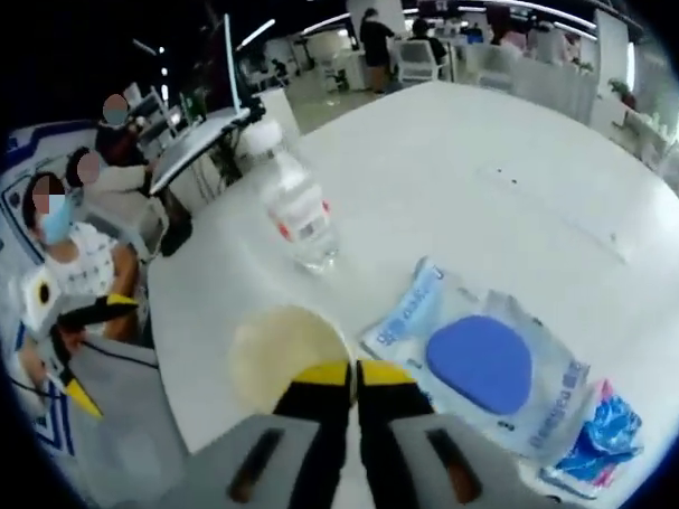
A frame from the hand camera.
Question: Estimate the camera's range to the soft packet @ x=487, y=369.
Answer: 15.1 cm

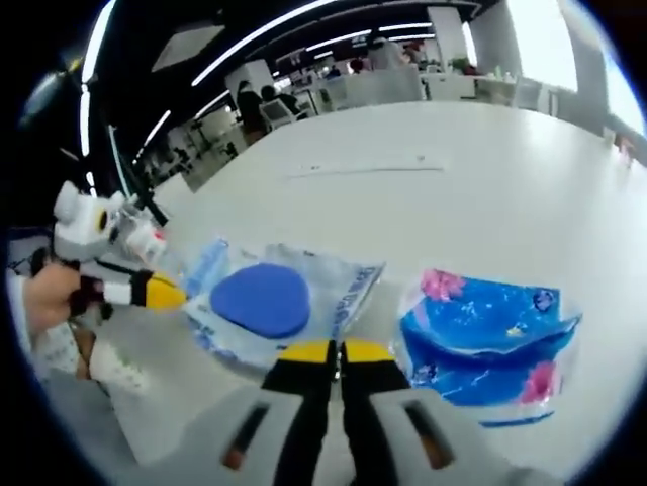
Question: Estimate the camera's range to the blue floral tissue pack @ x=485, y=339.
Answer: 9.0 cm

